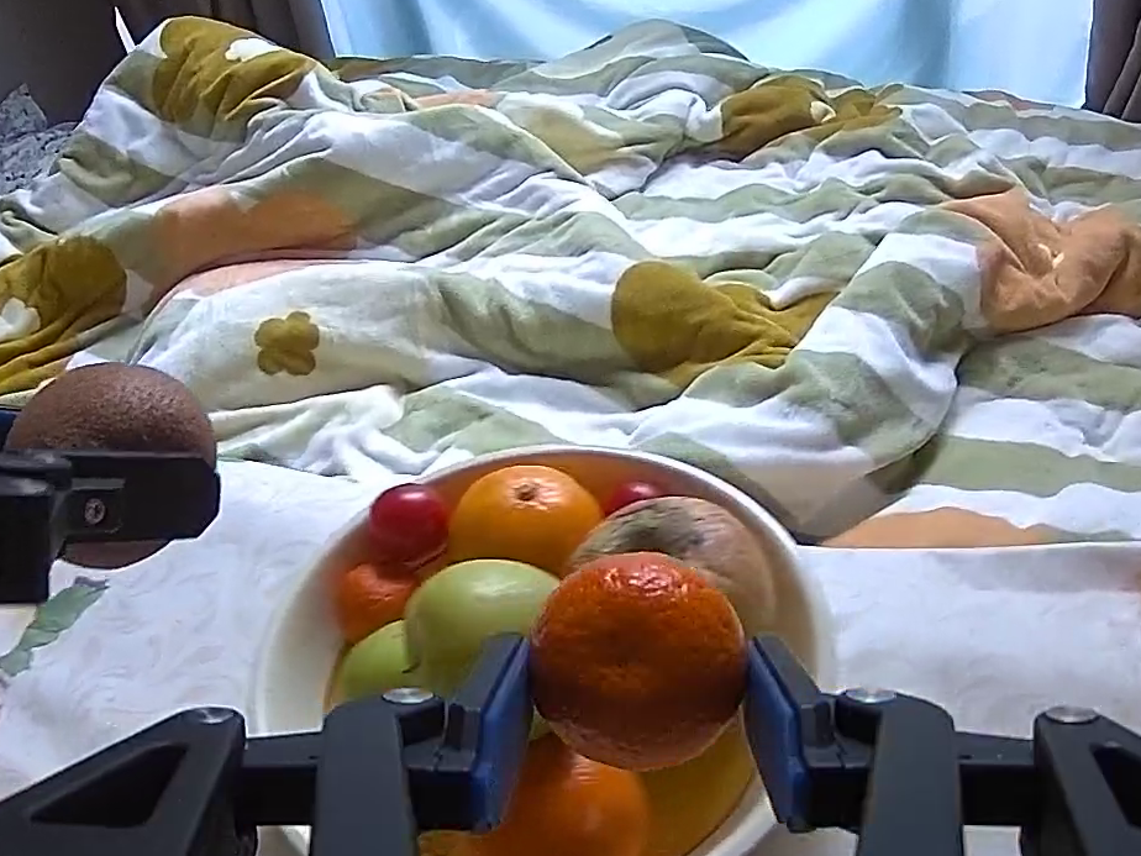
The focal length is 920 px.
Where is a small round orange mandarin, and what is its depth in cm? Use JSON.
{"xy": [639, 657], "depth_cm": 12.2}
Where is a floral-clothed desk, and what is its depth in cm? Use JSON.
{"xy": [1052, 655], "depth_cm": 30.8}
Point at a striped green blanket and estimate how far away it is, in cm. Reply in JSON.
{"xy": [620, 297], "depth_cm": 74.7}
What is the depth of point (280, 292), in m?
0.814
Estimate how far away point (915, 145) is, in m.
0.967
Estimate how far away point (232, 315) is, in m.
0.799
